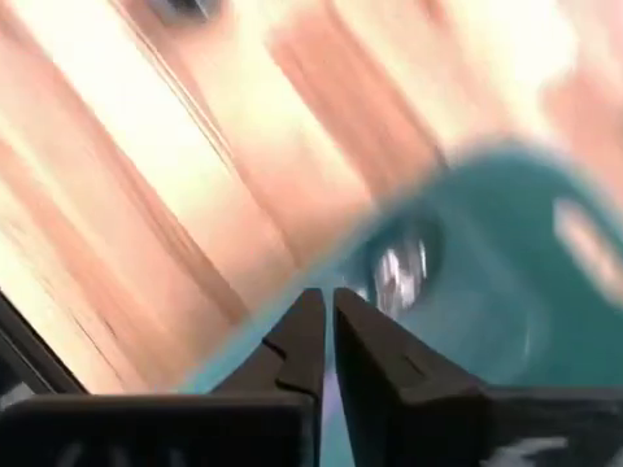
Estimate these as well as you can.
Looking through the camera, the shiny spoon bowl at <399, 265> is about 23.0 centimetres away.
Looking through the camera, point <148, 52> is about 20.7 centimetres away.
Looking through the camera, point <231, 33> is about 21.0 centimetres away.
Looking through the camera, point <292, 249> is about 22.4 centimetres away.
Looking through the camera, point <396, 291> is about 23.1 centimetres away.
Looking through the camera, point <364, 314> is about 8.7 centimetres away.
